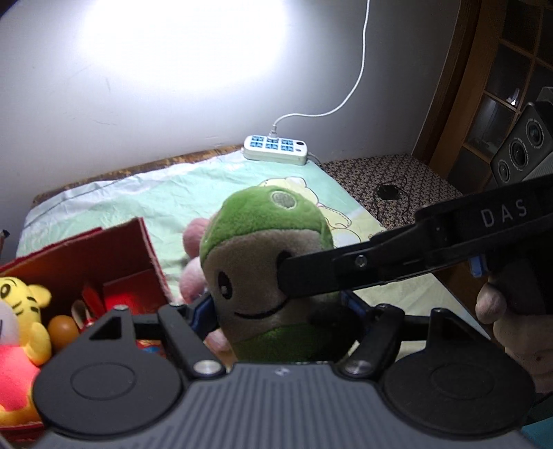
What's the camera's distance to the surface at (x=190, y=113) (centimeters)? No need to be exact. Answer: 59 cm
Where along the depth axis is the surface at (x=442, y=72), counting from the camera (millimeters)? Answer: 1001 mm
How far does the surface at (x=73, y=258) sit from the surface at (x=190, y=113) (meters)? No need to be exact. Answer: 0.50 m
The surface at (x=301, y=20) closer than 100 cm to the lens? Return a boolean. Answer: True
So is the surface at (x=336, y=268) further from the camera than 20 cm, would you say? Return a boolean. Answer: False
